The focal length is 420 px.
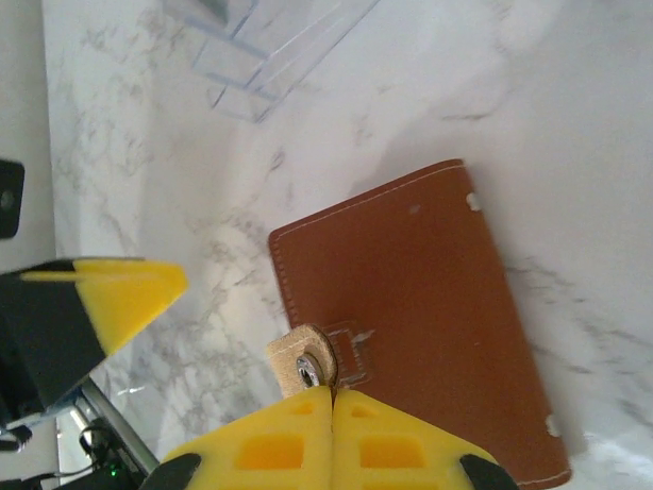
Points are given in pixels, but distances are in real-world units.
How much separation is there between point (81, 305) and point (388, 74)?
16.1 cm

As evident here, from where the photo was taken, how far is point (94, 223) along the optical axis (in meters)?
0.442

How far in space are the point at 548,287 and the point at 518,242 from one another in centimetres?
1.7

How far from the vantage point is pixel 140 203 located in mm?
350

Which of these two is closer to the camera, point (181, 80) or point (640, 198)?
point (640, 198)

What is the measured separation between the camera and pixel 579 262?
0.410 ft

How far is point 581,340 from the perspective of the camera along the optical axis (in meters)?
0.126

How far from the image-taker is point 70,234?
1.661 feet

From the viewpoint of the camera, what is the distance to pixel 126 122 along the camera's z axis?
35.7 centimetres

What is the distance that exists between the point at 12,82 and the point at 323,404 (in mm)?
661

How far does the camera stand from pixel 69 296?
17.7cm

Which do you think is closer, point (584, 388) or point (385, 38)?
point (584, 388)

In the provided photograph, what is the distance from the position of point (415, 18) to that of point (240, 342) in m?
0.199

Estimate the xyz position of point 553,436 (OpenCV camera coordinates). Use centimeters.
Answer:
(6.9, 5.8, 12.5)

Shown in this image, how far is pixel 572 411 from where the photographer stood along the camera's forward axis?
130mm

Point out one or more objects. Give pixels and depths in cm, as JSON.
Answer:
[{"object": "brown cover", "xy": [415, 332], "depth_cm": 13.9}]

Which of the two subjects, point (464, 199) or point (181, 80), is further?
point (181, 80)

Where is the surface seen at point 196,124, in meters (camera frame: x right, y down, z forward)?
(-0.085, -0.079, 0.275)
